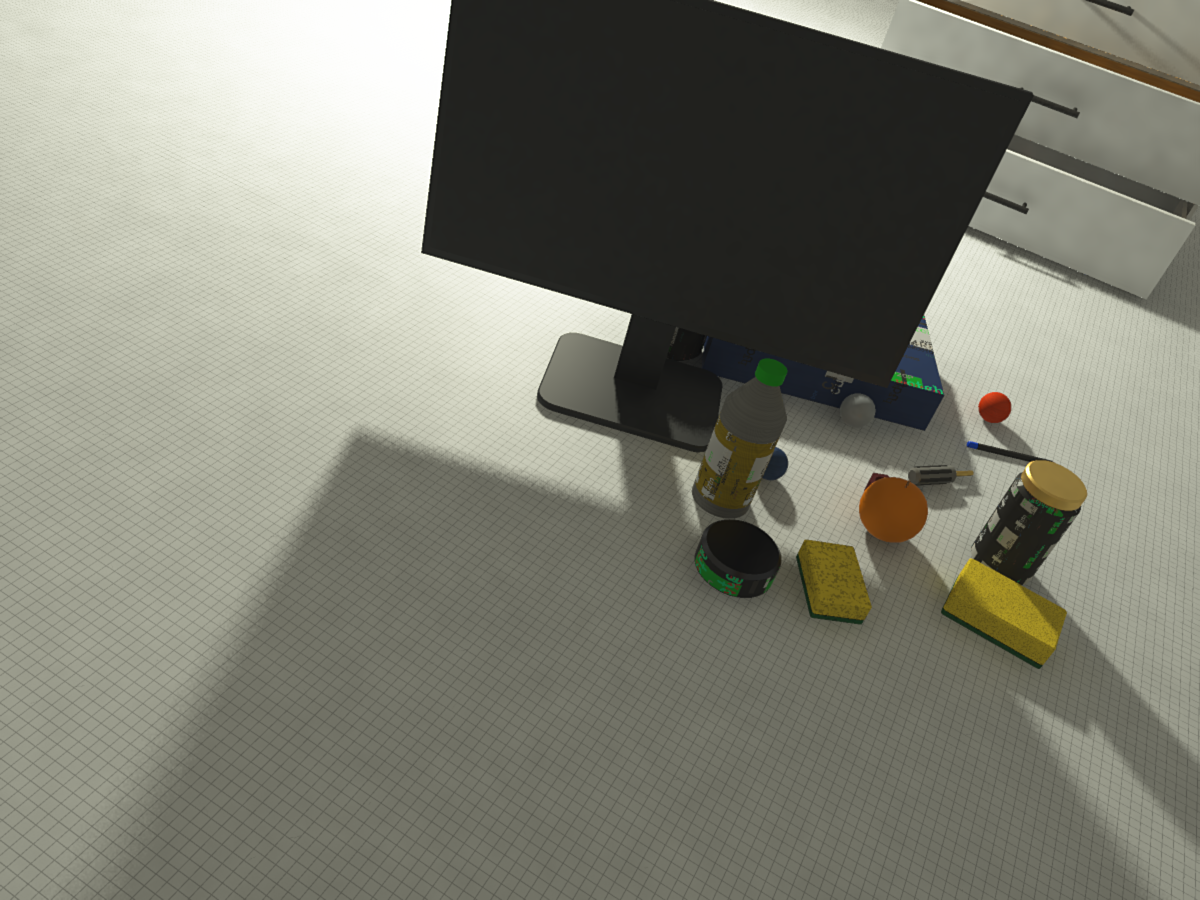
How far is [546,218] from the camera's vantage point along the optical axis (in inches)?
43.54

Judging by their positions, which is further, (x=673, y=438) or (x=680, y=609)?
(x=673, y=438)

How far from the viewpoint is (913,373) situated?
1.298 m

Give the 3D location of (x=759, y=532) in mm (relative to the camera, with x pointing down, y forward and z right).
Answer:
(86, 1029, 166)

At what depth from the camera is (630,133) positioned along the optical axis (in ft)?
3.383

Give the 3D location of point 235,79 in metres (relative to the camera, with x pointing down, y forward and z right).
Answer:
(-0.630, 1.679, -0.620)

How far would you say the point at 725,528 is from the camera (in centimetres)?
102.2

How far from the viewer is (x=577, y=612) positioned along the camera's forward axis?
937 mm

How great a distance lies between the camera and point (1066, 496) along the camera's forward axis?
1.027 m

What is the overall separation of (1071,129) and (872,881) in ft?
4.905

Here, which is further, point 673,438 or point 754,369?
point 754,369

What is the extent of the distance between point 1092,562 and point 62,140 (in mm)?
1479

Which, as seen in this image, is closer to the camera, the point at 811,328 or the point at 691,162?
the point at 691,162

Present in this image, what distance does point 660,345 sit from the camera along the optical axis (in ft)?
3.905

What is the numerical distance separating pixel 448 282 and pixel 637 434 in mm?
367

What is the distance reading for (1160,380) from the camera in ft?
5.174

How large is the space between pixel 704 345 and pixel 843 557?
415 millimetres
